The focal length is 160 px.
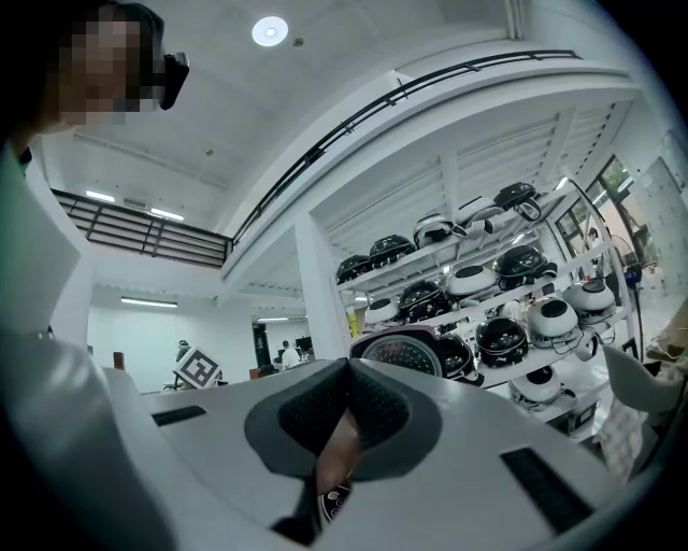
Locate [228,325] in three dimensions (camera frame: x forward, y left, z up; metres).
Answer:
(3.554, 3.086, -1.166)

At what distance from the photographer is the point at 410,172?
153.6 centimetres

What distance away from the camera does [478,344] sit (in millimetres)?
891

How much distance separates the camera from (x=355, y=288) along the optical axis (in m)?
1.419

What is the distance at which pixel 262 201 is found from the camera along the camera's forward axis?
253.0 centimetres

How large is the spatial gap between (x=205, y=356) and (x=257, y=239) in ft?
7.149

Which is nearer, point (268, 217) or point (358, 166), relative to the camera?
point (358, 166)

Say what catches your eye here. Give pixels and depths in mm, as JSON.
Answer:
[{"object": "cooker lid", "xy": [401, 354], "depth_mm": 414}]

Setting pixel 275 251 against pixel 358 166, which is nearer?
pixel 358 166

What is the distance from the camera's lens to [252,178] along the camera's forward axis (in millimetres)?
3202

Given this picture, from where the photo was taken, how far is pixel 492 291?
0.735m

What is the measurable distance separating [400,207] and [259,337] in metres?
6.408

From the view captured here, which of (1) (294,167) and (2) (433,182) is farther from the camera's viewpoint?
(1) (294,167)

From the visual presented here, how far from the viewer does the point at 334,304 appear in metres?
1.295

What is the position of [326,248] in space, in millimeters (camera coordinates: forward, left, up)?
(1509, 206, 306)

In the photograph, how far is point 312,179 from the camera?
4.640 ft

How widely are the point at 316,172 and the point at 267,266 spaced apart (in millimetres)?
1579

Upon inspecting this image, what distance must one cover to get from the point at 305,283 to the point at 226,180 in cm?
455.0
